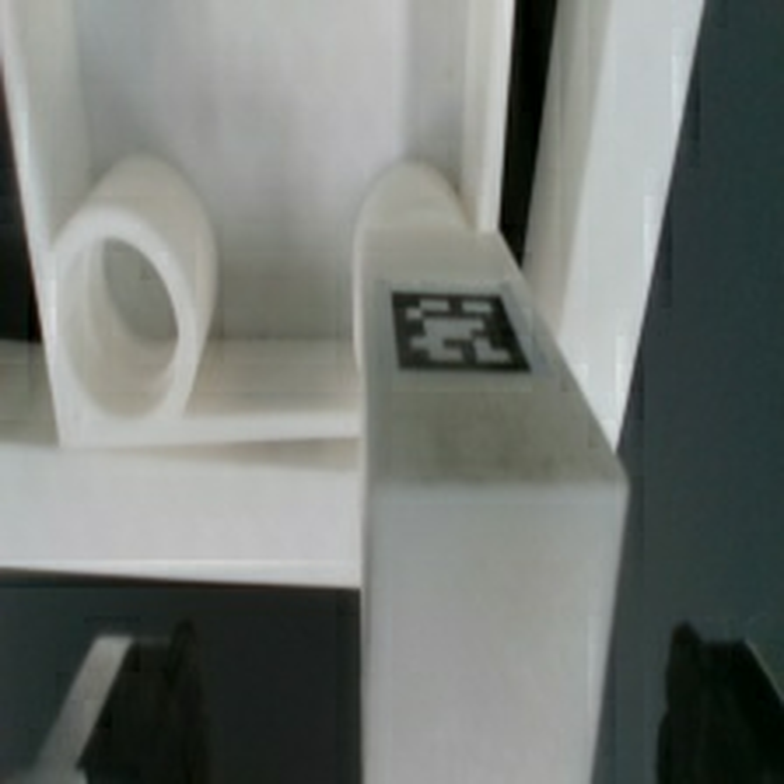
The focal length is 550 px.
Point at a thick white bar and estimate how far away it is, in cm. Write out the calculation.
Location: (491, 491)
Edges: (364, 476), (619, 472)
Span in pixels = √((619 − 364)² + (476 − 472)²) = 255 px
True span ≈ 3.0 cm
Distance = focal length × true span ÷ span in pixels = 550 × 3.0 ÷ 255 = 6.5 cm
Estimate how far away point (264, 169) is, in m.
0.144
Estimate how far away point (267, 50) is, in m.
0.137
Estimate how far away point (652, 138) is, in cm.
12.4
